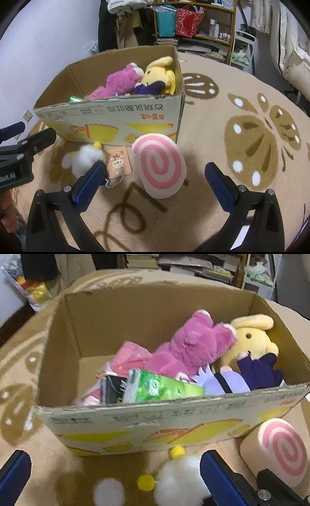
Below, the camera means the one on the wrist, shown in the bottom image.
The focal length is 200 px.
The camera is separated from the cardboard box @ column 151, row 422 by 14 centimetres.
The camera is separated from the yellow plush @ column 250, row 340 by 21 centimetres.
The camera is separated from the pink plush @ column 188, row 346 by 21 centimetres.
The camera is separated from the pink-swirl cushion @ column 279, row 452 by 17 centimetres.
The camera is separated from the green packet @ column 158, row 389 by 17 centimetres.
